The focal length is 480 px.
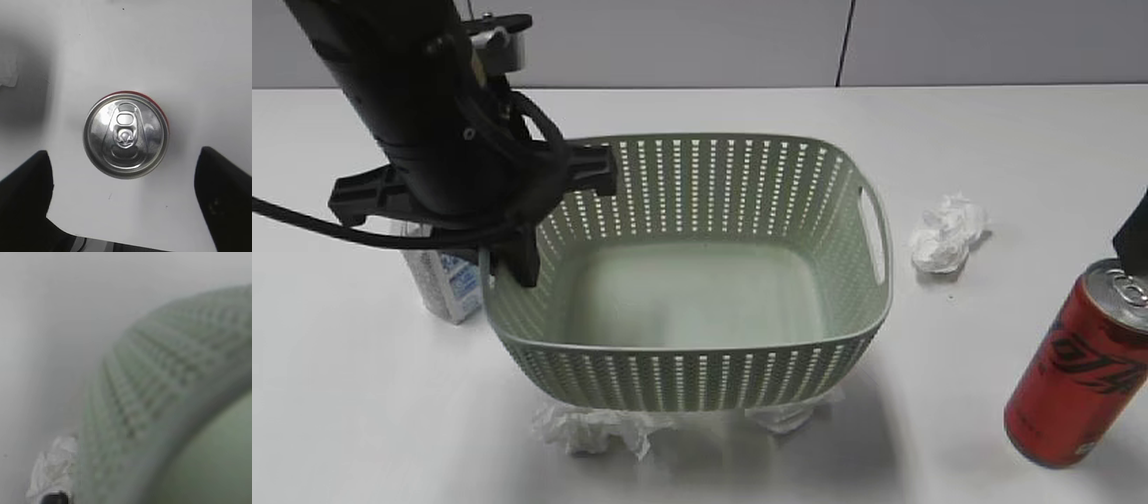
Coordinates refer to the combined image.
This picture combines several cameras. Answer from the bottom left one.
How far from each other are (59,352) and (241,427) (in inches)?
3.94

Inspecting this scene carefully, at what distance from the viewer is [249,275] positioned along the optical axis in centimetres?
24.2

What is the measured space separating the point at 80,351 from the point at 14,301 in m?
0.04

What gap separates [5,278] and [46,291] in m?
0.02

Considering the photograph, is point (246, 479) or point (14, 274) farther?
point (14, 274)

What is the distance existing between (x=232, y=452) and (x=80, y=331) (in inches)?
3.87

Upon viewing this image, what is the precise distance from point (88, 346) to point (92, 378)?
17 mm

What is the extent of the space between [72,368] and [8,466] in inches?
2.30

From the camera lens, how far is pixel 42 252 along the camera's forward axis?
0.720 feet

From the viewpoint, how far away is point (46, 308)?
0.22 m

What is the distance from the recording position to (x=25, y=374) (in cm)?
22.7

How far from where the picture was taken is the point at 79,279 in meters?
0.23

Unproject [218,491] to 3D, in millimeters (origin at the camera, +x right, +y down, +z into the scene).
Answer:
(30, 38, 165)

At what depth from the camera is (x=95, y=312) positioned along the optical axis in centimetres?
22.9

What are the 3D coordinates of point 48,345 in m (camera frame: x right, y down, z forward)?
(-0.037, -0.015, 0.227)

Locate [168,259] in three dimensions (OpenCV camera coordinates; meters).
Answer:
(0.019, -0.055, 0.233)

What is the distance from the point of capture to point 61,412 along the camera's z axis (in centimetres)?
23.4

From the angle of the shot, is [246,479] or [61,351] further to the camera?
[61,351]

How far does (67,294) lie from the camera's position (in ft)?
0.74

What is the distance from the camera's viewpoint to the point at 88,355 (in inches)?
9.14
